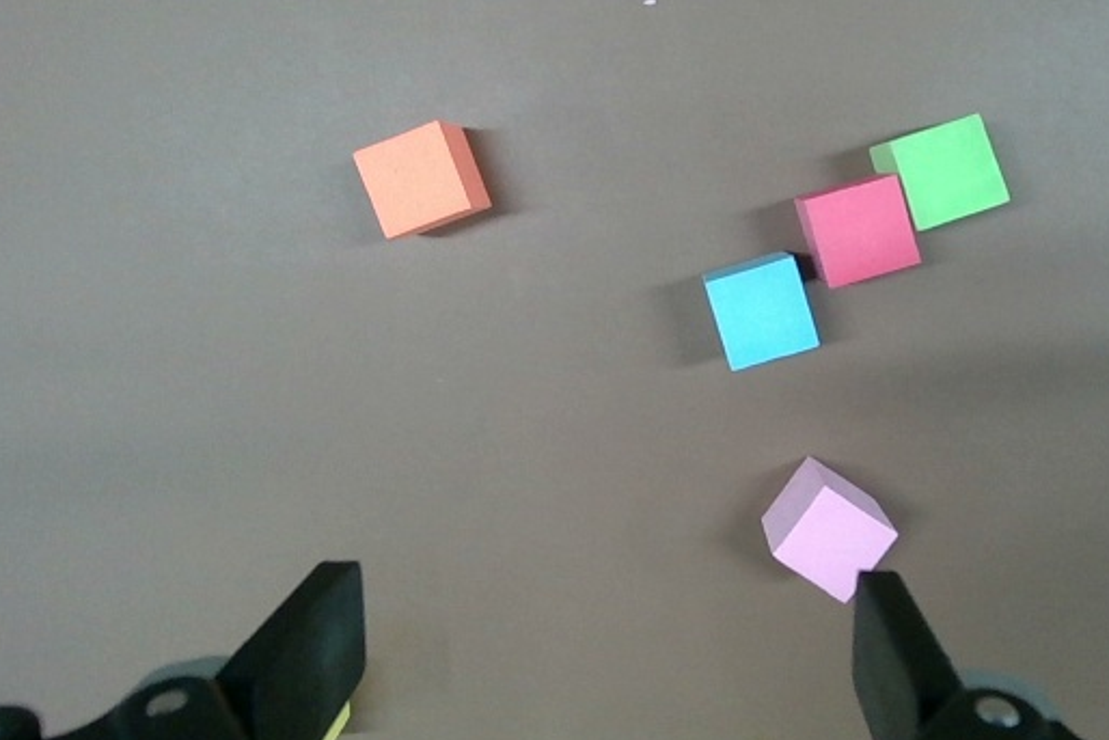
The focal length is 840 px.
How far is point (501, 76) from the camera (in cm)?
58.4
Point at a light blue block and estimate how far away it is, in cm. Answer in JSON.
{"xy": [758, 298], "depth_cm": 53.8}
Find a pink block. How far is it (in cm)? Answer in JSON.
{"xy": [859, 231], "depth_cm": 53.3}
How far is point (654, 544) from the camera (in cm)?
62.3
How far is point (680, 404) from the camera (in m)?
0.610
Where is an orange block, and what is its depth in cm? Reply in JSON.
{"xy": [423, 180], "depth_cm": 53.4}
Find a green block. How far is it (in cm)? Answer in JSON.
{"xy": [946, 167], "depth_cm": 52.6}
